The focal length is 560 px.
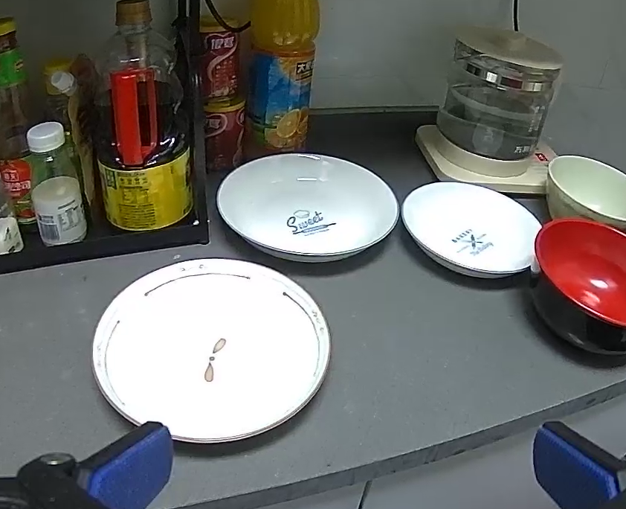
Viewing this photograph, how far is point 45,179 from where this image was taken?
52.7 cm

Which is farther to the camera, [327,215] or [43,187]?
[327,215]

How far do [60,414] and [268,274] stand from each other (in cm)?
22.9

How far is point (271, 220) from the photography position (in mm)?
626

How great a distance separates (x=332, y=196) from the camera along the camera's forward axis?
2.191 feet

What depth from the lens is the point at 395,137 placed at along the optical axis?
0.822 metres

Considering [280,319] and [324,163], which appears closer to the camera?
[280,319]

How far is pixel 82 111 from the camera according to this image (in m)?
0.528

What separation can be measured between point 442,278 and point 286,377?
8.90 inches

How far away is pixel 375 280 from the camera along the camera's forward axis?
1.889ft

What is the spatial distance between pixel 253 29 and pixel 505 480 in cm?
57.1

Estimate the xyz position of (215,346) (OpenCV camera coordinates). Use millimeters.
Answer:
(-86, 79, 473)

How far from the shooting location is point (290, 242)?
600 mm

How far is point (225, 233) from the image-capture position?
61.5 centimetres

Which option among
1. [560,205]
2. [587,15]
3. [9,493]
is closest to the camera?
[9,493]

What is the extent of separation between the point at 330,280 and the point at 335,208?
0.117 metres

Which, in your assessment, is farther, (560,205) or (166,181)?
(560,205)

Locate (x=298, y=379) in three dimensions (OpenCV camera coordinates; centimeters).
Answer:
(-1.3, 10.3, 44.9)

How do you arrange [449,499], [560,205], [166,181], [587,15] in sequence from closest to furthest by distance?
[449,499] < [166,181] < [560,205] < [587,15]

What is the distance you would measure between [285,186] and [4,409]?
16.07 inches

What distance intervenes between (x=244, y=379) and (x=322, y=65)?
1.493 feet

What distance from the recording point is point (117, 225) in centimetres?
56.7

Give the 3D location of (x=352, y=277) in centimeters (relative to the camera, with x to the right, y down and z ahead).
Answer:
(4.1, 2.4, 57.5)
